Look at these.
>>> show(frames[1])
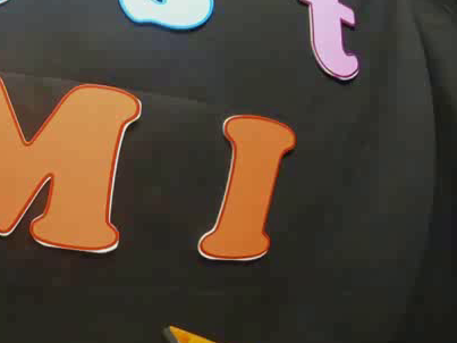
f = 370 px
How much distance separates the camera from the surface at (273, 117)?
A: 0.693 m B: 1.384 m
A: 0.693 m
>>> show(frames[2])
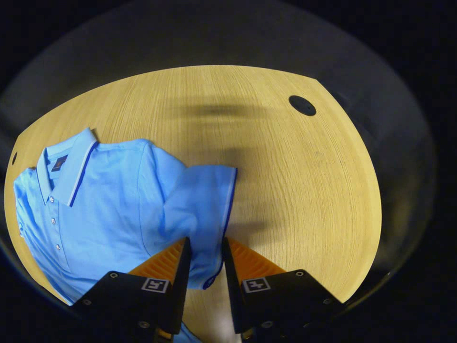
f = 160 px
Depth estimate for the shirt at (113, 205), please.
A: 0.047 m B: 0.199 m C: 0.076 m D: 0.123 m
D: 0.123 m
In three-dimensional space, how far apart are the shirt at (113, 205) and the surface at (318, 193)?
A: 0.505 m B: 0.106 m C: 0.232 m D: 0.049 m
C: 0.232 m
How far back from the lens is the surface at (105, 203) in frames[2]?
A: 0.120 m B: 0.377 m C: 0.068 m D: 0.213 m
A: 0.120 m
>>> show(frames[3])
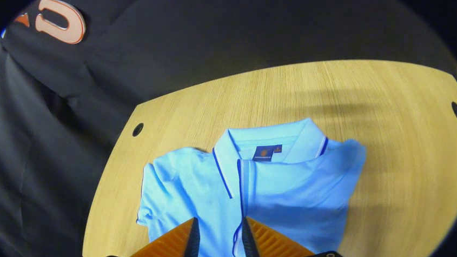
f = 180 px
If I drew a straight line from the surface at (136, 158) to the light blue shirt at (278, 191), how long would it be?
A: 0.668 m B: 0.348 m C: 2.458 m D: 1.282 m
B: 0.348 m
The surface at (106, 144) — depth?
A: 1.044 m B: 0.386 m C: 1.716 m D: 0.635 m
D: 0.635 m
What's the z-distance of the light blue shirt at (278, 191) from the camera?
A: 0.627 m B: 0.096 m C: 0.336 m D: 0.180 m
D: 0.180 m
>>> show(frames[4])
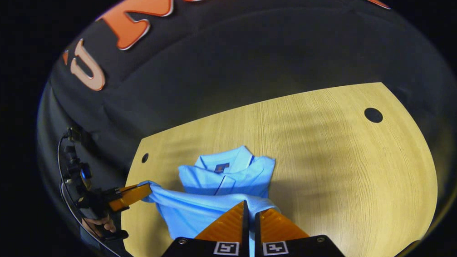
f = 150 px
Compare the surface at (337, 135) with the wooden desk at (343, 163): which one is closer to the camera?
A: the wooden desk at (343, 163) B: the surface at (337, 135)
A: the wooden desk at (343, 163)
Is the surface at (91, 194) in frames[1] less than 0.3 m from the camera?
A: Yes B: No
B: No
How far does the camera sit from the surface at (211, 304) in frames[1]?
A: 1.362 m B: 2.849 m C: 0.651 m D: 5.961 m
C: 0.651 m
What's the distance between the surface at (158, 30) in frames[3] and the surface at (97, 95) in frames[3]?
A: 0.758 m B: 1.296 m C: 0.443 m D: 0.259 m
C: 0.443 m
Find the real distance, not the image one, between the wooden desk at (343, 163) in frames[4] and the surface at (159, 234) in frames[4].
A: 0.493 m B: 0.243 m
A: 0.493 m
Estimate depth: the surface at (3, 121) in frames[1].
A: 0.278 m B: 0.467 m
B: 0.467 m
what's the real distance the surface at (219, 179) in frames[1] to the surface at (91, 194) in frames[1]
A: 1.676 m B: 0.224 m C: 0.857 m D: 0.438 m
B: 0.224 m
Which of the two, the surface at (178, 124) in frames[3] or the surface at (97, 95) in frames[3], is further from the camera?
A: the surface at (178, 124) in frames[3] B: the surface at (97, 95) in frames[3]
B: the surface at (97, 95) in frames[3]
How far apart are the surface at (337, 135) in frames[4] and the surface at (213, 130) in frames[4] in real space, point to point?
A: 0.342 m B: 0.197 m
A: 0.342 m
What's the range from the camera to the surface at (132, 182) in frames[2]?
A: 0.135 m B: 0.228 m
A: 0.135 m
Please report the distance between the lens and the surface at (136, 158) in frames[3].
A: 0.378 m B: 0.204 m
A: 0.378 m
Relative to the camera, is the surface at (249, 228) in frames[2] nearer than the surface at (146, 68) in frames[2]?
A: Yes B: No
A: Yes
